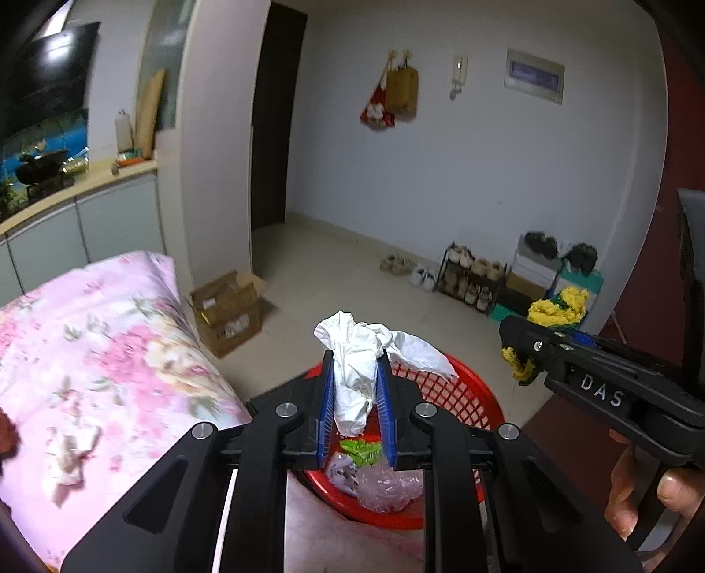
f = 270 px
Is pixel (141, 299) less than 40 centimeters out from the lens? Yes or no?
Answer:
yes
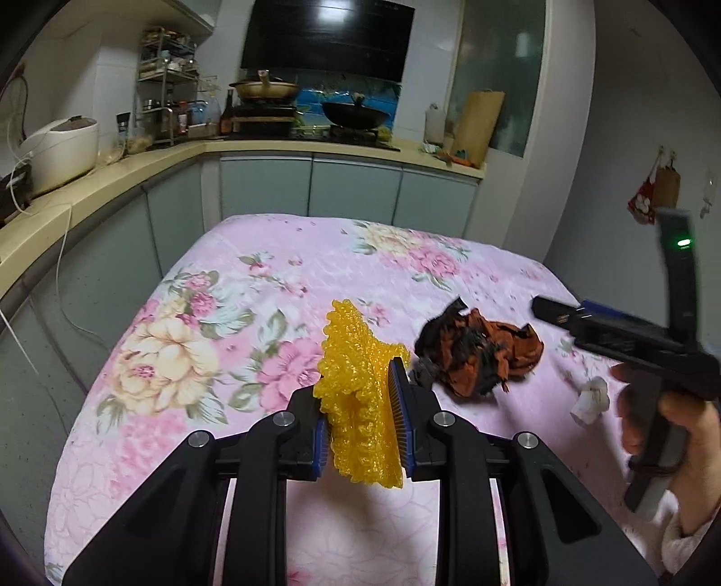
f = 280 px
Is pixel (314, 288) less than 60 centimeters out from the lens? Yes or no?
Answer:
yes
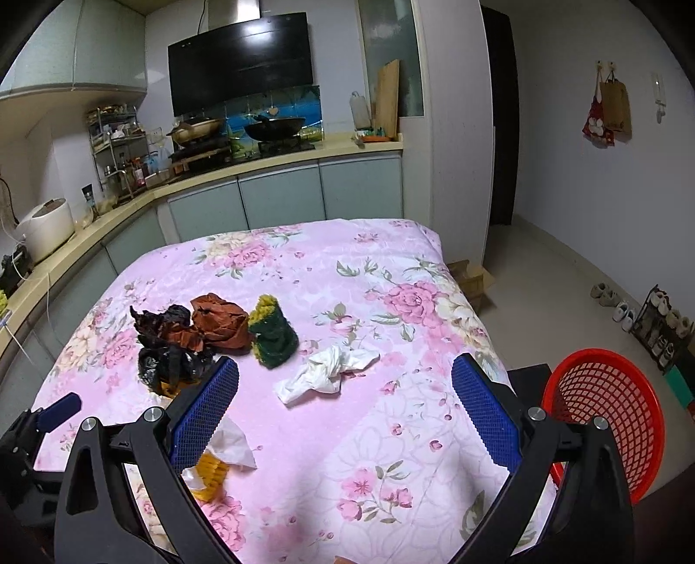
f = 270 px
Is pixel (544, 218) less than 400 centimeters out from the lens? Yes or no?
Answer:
yes
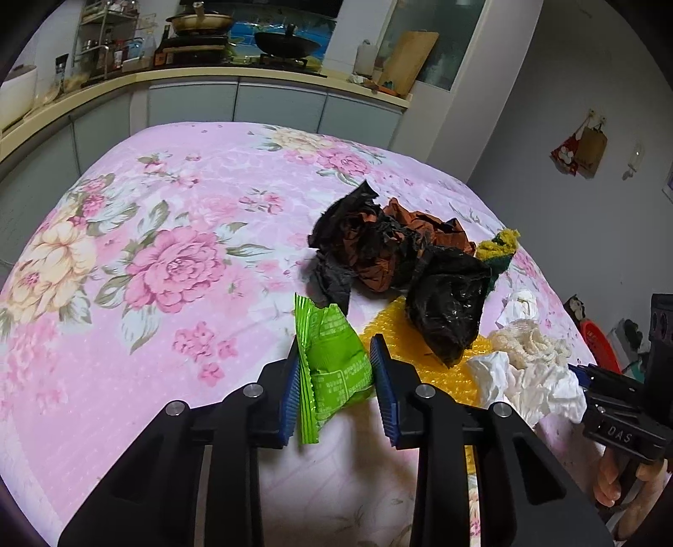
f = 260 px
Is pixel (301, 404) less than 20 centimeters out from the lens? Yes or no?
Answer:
yes
